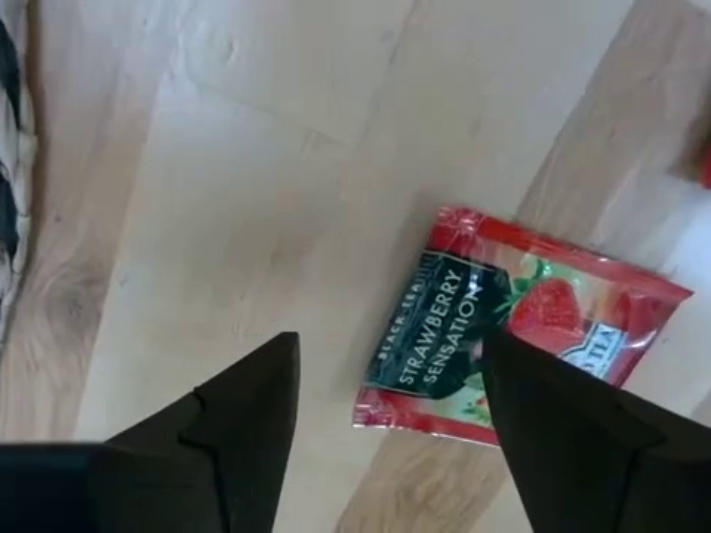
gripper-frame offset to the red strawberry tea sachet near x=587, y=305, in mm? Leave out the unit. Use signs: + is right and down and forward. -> [53, -3, 21]
